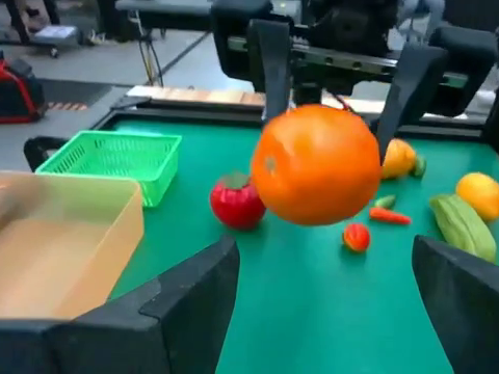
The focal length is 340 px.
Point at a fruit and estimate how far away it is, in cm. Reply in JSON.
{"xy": [315, 165], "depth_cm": 16.3}
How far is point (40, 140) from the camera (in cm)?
51.2
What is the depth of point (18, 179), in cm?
39.6
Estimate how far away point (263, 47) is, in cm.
21.4
